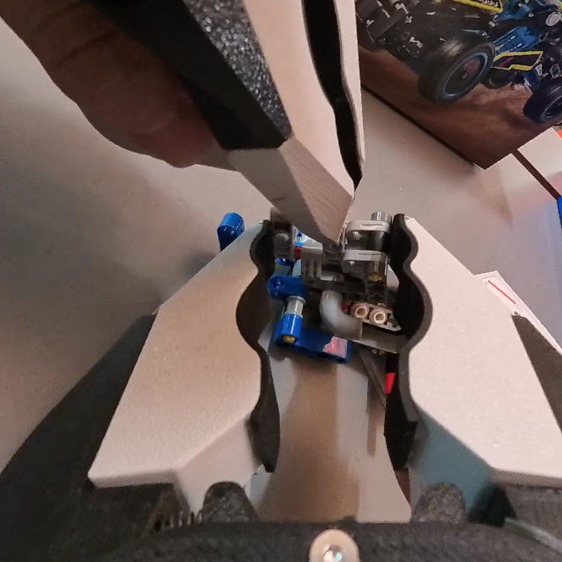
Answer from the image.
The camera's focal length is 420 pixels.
**Question:** What is the distance between the camera and the spot at x=150, y=95?
**Answer:** 78 millimetres

**Question:** Estimate how far the spot at x=298, y=440 lies from the spot at x=29, y=472 in the physical scene.
**Answer:** 100 millimetres

**Question:** i need the depth for the spot at x=440, y=216
**Answer:** 269 millimetres

**Question:** What margin of depth does the spot at x=535, y=182 have over the spot at x=460, y=95?
**Answer:** 129 millimetres

**Question:** depth of the spot at x=298, y=440
**Answer:** 154 millimetres

**Question:** The spot at x=230, y=23 is how far from the camera?
**Answer:** 58 millimetres

